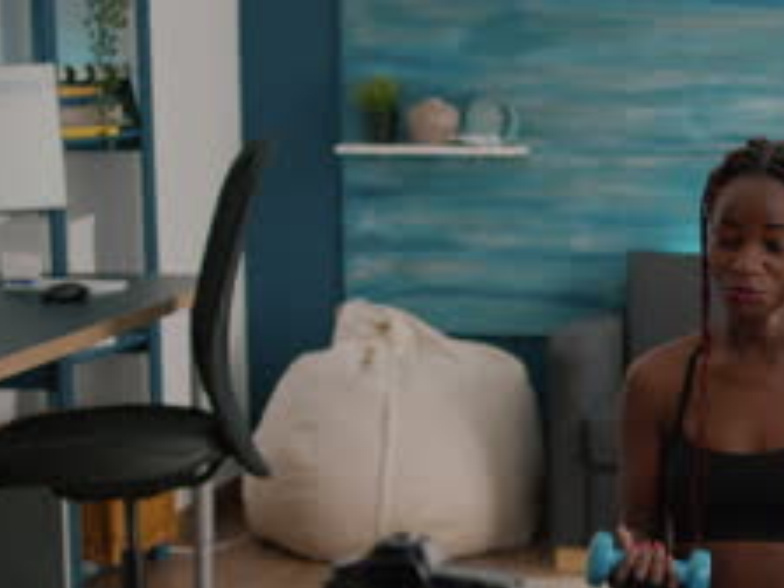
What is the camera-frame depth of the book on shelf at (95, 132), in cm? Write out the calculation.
Opposite edges: (61, 133), (121, 133)
Physical size across the line of sight: about 13.3 cm
Apparent size = 121 - 61 = 60 px
Focal length: about 2250 px
Depth = focal length * physical size / apparent size = 2250 * 13.3 / 60 = 498.8 cm
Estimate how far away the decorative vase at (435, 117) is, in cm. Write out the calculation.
Opposite edges: (403, 120), (460, 120)
Physical size across the line of sight: about 15.1 cm
Apparent size = 460 - 403 = 57 px
Depth = focal length * physical size / apparent size = 2250 * 15.1 / 57 = 596.1 cm
